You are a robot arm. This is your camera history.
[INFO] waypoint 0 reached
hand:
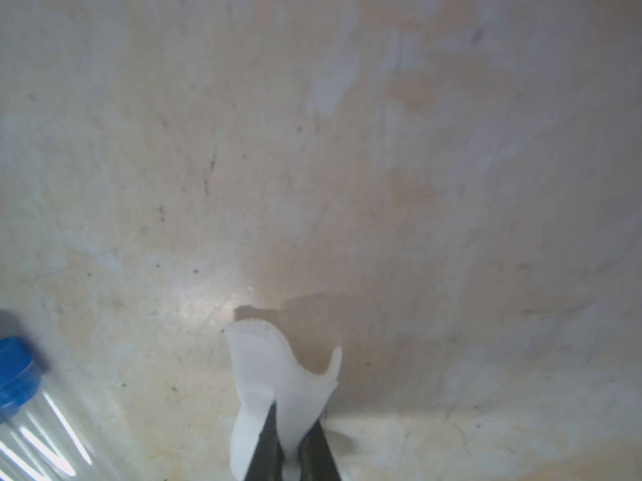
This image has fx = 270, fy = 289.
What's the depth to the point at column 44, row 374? Around 92 millimetres.
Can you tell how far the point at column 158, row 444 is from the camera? Around 102 millimetres.
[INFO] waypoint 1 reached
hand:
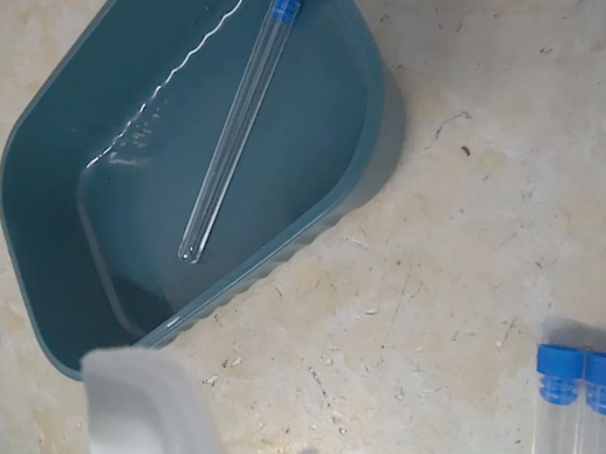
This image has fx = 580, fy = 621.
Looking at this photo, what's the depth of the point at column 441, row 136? Around 283 millimetres.
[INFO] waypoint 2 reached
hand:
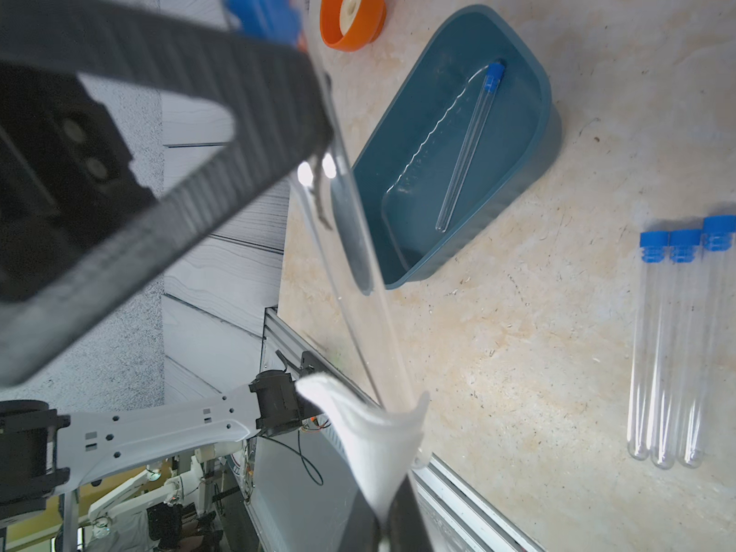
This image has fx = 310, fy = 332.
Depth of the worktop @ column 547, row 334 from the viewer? Around 272 millimetres.
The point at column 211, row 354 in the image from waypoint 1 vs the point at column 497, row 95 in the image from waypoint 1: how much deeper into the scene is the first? Around 68 millimetres.
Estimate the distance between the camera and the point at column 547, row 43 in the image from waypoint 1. Around 265 millimetres.
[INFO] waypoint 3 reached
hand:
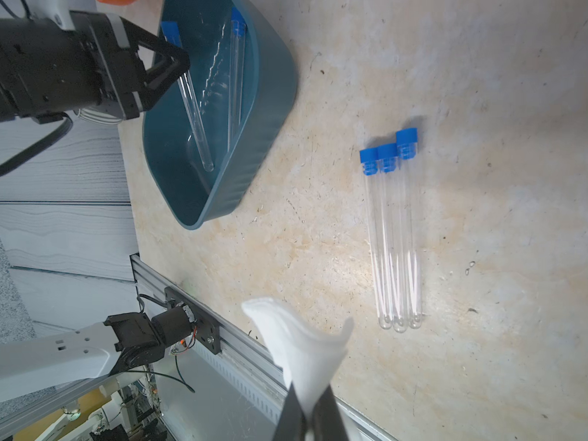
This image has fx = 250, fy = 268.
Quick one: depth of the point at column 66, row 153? Around 563 millimetres.
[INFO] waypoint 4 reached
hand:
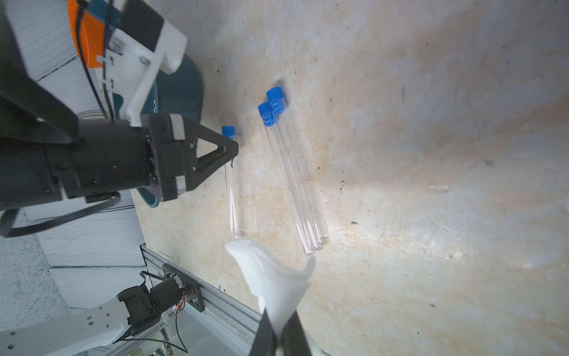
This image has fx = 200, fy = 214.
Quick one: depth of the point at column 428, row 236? Around 151 millimetres.
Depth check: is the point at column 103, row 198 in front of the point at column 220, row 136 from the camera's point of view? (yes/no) Yes.
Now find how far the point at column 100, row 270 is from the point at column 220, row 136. Around 713 millimetres.
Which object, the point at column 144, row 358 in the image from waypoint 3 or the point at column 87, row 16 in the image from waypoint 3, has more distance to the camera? The point at column 144, row 358 in the image from waypoint 3.
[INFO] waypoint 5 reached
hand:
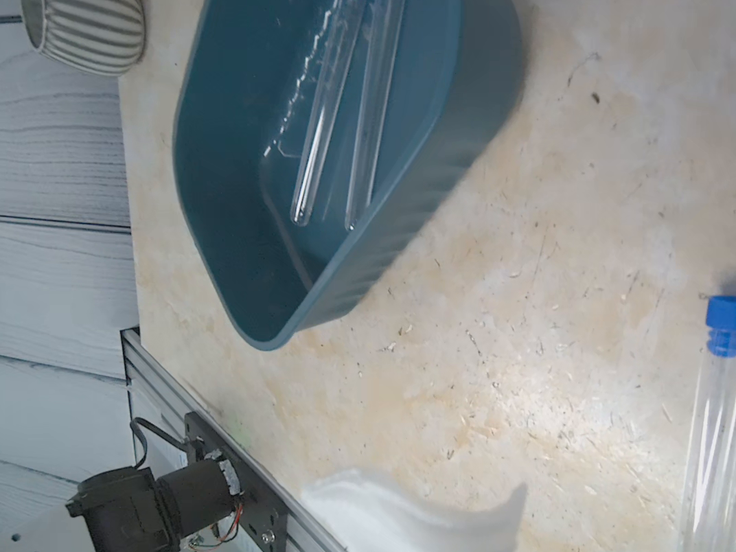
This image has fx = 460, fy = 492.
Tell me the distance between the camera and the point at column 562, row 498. Around 219 millimetres.
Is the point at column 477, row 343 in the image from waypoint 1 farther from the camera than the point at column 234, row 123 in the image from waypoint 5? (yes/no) No.
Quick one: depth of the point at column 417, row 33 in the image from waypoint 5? Around 257 millimetres.
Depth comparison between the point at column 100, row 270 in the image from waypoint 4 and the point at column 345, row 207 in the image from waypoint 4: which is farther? The point at column 100, row 270 in the image from waypoint 4.
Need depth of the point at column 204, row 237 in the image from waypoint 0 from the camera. Around 71 millimetres.
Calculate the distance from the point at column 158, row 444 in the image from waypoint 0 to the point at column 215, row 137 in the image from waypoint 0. Around 118 millimetres.
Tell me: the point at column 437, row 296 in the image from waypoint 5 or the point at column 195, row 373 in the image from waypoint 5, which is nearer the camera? The point at column 437, row 296 in the image from waypoint 5.
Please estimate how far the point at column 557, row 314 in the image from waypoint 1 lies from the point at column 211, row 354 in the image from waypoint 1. Around 180 millimetres.
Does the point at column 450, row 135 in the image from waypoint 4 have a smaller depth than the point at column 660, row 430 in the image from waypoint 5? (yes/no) Yes.
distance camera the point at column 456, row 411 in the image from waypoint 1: Around 277 millimetres.
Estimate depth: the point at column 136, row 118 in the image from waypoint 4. Around 158 millimetres.
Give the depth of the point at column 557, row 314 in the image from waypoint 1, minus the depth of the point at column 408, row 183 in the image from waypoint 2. -139 millimetres.
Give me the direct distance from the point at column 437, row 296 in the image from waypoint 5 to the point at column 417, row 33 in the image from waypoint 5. Around 131 millimetres.
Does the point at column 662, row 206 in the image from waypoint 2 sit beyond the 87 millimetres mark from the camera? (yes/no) Yes.
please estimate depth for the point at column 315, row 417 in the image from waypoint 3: Around 64 millimetres.
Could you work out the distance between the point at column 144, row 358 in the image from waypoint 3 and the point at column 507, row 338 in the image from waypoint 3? Around 507 millimetres.
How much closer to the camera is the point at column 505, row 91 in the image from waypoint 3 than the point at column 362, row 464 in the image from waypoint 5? 192 millimetres.
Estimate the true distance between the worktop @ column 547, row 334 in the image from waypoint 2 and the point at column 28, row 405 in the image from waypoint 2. Around 485 millimetres.
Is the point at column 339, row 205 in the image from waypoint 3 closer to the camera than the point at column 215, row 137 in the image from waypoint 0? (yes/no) No.
